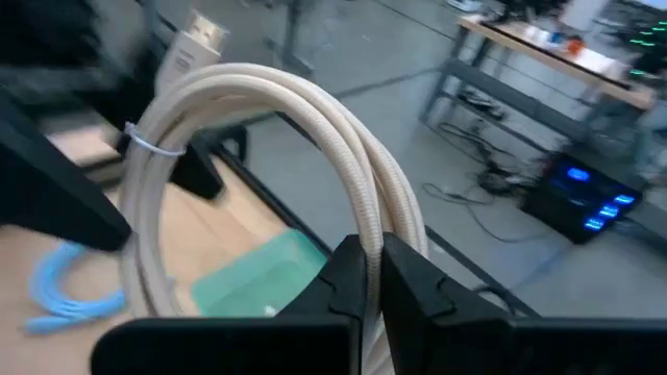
What distance separates the spot at pixel [534, 195] from the spot at pixel [501, 20] (m)?
Approximately 1.31m.
The spot at pixel [501, 20] and the spot at pixel [289, 64]: which one is nearer to the camera?
The spot at pixel [501, 20].
Estimate the distance from the camera to the spot at pixel [649, 185]. Measure in m.
Approximately 1.93m.
I need the actual distance from the spot at pixel [97, 102] to the spot at pixel [500, 152], not the on-screen one. Measure in m.
Approximately 2.97m.
I want to know how far the spot at pixel [500, 152] is from the camera. Measure in m.
Approximately 2.73m.
